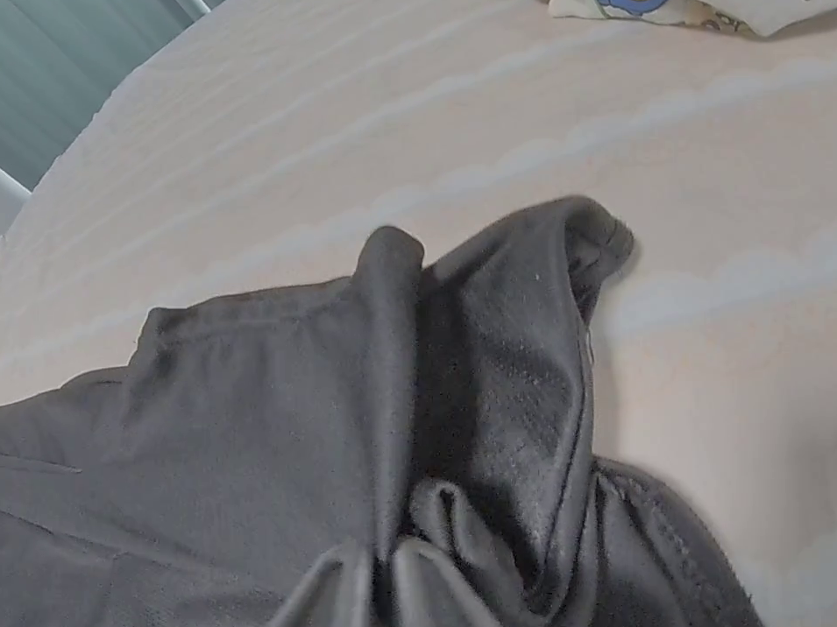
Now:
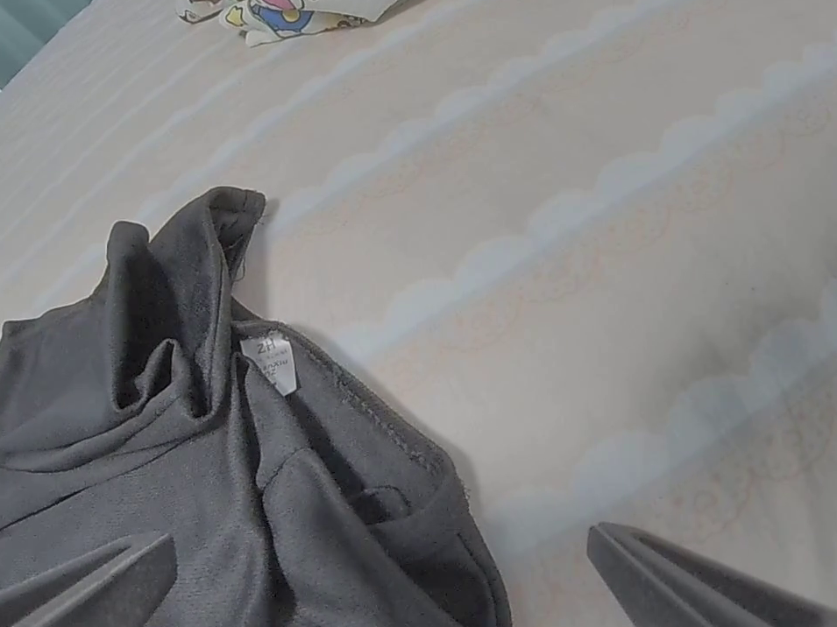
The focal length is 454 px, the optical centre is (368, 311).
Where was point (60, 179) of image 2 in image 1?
[267, 122]
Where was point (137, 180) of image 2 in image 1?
[379, 156]
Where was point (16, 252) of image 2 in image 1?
[197, 195]
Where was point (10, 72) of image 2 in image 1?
out of view
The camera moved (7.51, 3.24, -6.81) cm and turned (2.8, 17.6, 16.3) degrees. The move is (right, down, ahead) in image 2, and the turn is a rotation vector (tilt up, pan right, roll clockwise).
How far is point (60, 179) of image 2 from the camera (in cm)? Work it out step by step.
Same point in image 1: (267, 122)
Lens distortion: too large to triangulate
Depth ≈ 36.2 cm
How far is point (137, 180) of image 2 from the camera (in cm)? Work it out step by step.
Same point in image 1: (379, 156)
Lens distortion: too large to triangulate
Depth ≈ 28.4 cm
